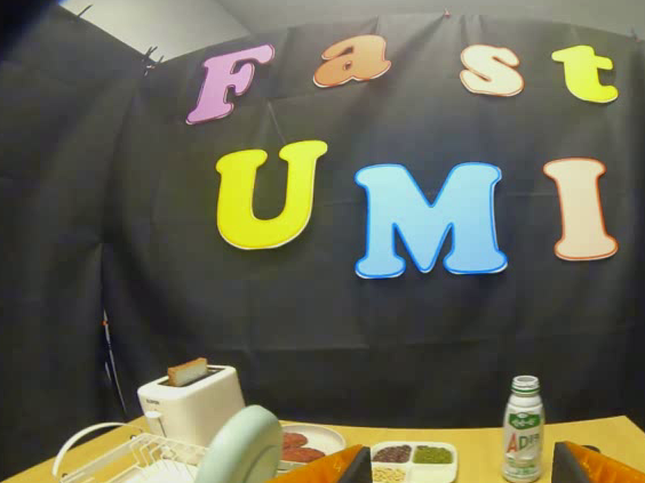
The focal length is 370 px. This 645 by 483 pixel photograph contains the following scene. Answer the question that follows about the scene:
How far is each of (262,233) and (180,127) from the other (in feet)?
1.847

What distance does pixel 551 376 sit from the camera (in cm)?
68.0

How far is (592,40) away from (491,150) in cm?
66.7

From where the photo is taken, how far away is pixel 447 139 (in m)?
0.872

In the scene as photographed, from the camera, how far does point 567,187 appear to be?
30.09 inches

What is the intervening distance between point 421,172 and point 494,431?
2.246 ft

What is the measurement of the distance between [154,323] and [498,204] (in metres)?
0.975

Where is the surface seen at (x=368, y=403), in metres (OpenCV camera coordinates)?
(0.086, 0.422, 0.784)

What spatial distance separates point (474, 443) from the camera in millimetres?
537

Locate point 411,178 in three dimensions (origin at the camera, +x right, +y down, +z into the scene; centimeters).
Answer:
(20.2, -17.4, 87.2)

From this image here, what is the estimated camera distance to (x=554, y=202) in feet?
2.521

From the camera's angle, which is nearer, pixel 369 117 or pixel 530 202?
pixel 530 202

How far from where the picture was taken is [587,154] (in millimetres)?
769

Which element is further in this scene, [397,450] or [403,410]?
[403,410]

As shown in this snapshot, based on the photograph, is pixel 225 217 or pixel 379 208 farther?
pixel 225 217

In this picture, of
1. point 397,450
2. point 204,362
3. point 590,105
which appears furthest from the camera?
point 590,105

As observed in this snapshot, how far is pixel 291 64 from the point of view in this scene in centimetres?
106.1

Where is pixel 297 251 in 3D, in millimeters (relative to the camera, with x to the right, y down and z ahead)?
(-60, 26, 904)

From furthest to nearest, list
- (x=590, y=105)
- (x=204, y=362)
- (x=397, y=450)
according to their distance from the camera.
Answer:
(x=590, y=105) → (x=204, y=362) → (x=397, y=450)

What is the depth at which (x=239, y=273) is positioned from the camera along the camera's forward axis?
93.4 centimetres

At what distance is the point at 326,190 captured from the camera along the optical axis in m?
0.921

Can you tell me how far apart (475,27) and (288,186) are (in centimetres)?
79.8

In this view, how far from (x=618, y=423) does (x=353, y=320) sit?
63.0cm
